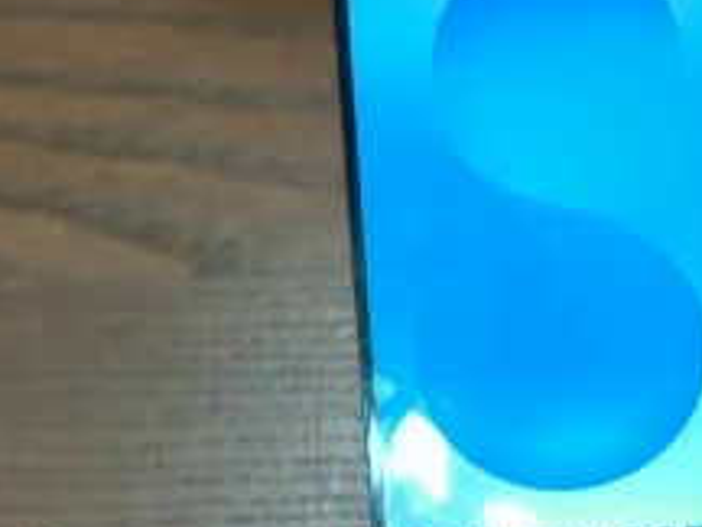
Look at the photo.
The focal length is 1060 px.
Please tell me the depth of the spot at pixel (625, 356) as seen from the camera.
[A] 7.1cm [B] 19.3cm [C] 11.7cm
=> B
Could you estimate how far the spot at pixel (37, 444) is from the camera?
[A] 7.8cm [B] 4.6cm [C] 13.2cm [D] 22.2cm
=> D
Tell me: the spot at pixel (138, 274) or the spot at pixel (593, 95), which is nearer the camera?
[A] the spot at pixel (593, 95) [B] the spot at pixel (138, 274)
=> A
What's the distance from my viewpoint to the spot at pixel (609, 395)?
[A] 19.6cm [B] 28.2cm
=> A
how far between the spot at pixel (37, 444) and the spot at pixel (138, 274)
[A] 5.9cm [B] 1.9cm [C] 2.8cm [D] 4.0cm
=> D
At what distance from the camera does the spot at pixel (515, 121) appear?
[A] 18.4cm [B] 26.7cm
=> A
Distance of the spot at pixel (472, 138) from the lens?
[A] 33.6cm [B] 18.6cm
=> B
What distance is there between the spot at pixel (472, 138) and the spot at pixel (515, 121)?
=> 0.8cm
